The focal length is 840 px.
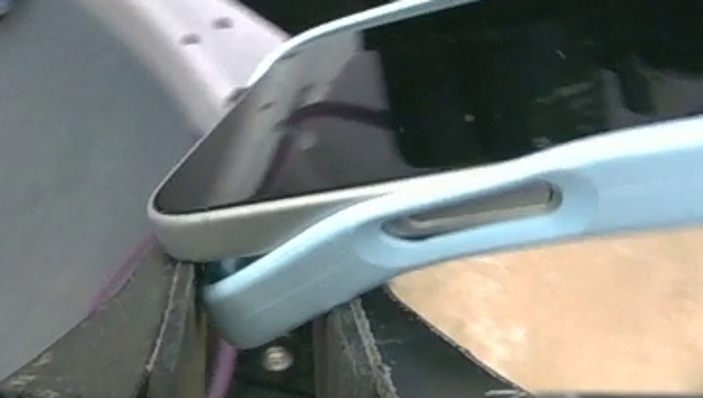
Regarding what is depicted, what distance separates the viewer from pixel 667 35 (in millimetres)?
111

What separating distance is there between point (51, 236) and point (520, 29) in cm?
50.4

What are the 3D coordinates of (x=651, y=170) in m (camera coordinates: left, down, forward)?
(-0.029, -0.003, 0.084)

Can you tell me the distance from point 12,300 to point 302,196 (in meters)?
0.494

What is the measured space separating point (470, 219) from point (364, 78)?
0.046 m

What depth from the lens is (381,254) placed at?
9.8 cm

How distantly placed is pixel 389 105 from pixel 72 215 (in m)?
0.502

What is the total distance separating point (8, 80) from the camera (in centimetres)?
68.7

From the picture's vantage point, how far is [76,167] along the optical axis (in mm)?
607

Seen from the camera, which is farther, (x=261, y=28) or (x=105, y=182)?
(x=105, y=182)

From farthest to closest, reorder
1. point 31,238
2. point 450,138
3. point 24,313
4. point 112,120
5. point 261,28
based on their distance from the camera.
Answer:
point 112,120 → point 31,238 → point 24,313 → point 261,28 → point 450,138

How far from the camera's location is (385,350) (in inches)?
3.55

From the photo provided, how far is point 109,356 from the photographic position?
0.086 metres

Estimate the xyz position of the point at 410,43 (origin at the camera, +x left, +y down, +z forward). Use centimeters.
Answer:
(-1.0, -2.6, 13.9)

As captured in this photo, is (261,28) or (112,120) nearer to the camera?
(261,28)

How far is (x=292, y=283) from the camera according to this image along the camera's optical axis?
0.346 ft

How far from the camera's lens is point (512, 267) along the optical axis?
19.78 inches

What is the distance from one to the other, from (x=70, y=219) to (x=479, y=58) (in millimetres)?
504

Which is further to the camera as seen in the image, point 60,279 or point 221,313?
point 60,279

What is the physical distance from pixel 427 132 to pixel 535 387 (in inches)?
14.68

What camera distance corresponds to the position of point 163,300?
0.100 meters

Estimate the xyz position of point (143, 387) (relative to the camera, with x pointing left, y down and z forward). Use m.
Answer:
(0.019, 0.017, 0.078)

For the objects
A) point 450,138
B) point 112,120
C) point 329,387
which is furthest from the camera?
point 112,120
